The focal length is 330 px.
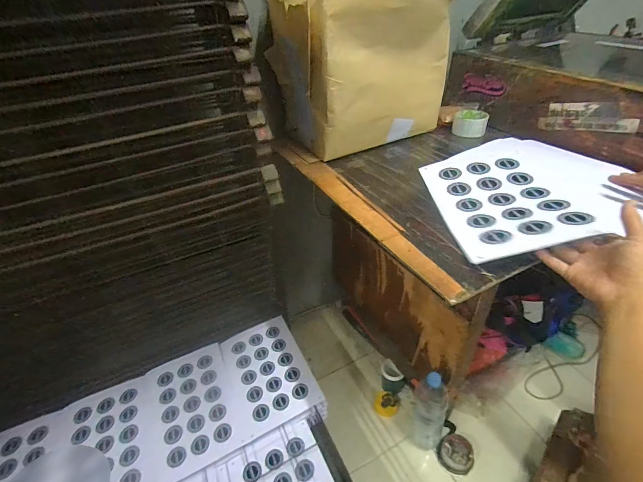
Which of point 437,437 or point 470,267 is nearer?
point 470,267

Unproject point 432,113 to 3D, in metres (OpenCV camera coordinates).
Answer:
(0.289, -0.331, 0.866)

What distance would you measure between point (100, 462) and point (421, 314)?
0.855 meters

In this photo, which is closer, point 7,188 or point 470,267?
point 7,188

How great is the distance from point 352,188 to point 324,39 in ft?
0.931

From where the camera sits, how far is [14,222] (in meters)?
0.387

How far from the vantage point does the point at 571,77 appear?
0.701 metres

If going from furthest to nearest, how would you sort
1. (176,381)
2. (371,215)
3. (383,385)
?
1. (383,385)
2. (176,381)
3. (371,215)

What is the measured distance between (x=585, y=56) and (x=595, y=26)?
621mm

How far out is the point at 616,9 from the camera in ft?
5.017

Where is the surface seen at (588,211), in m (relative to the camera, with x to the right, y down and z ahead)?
(0.396, -0.044, 0.493)

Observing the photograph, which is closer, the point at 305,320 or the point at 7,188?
the point at 7,188

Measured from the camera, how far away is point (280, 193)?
549mm

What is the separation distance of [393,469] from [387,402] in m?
0.184

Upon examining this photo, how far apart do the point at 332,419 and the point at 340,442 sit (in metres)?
0.072

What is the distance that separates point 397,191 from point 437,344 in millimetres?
424

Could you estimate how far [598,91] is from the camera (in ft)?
2.175

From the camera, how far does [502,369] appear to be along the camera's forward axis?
3.608ft

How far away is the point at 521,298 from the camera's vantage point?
84.6 centimetres

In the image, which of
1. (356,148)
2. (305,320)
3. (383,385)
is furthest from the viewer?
(305,320)

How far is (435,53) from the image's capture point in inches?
30.38

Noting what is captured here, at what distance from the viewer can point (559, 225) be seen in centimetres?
48.2

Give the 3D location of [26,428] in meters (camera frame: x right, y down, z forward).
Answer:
(-0.766, 0.487, 0.864)
